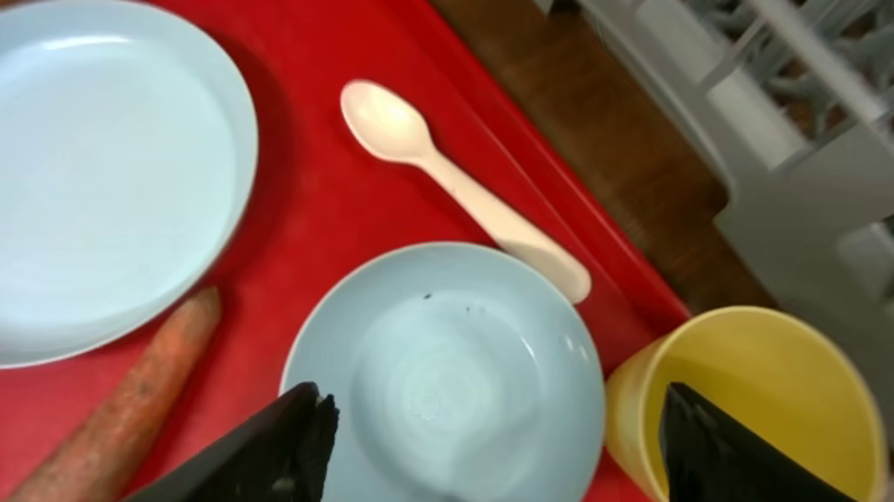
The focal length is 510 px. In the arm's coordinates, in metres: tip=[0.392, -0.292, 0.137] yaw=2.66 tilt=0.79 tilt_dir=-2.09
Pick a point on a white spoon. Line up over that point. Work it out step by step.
White spoon: pixel (388, 123)
Spot straight below the gripper: (478, 407)
Error right in the picture ~ -0.051 m
Error up in the picture ~ 0.136 m
Picture right, in the arm's axes = (cos(yaw), sin(yaw)) = (cos(2.66), sin(2.66)) = (-0.886, 0.463)
Picture up, in the arm's axes = (-sin(yaw), cos(yaw)) = (-0.463, -0.886)
Move = error right * picture right + error up * picture up = -0.051 * (-0.886, 0.463) + 0.136 * (-0.463, -0.886) = (-0.018, -0.144) m
Goal = tip + move = (0.392, -0.292) + (-0.018, -0.144) = (0.374, -0.436) m
Length of the move = sqrt((-0.018)**2 + (-0.144)**2) = 0.145 m
Lined up to begin with (within 0.02 m)? 0.145 >= 0.02, so no
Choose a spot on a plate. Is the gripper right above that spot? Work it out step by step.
Plate: pixel (445, 346)
Spot straight below the gripper: (478, 407)
Error right in the picture ~ -0.016 m
Error up in the picture ~ 0.027 m
Picture right, in the arm's axes = (cos(yaw), sin(yaw)) = (cos(2.66), sin(2.66)) = (-0.886, 0.463)
Picture up, in the arm's axes = (-sin(yaw), cos(yaw)) = (-0.463, -0.886)
Move = error right * picture right + error up * picture up = -0.016 * (-0.886, 0.463) + 0.027 * (-0.463, -0.886) = (0.002, -0.031) m
Goal = tip + move = (0.392, -0.292) + (0.002, -0.031) = (0.394, -0.323) m
Length of the move = sqrt(0.002**2 + (-0.031)**2) = 0.031 m
Lined up (within 0.02 m)? 0.031 >= 0.02, so no
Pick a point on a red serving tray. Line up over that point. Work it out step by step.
Red serving tray: pixel (318, 17)
Spot straight below the gripper: (478, 407)
Error right in the picture ~ -0.097 m
Error up in the picture ~ 0.207 m
Picture right, in the arm's axes = (cos(yaw), sin(yaw)) = (cos(2.66), sin(2.66)) = (-0.886, 0.463)
Picture up, in the arm's axes = (-sin(yaw), cos(yaw)) = (-0.463, -0.886)
Move = error right * picture right + error up * picture up = -0.097 * (-0.886, 0.463) + 0.207 * (-0.463, -0.886) = (-0.010, -0.228) m
Goal = tip + move = (0.392, -0.292) + (-0.010, -0.228) = (0.382, -0.520) m
Length of the move = sqrt((-0.010)**2 + (-0.228)**2) = 0.228 m
Lined up to begin with (within 0.02 m)? 0.228 >= 0.02, so no
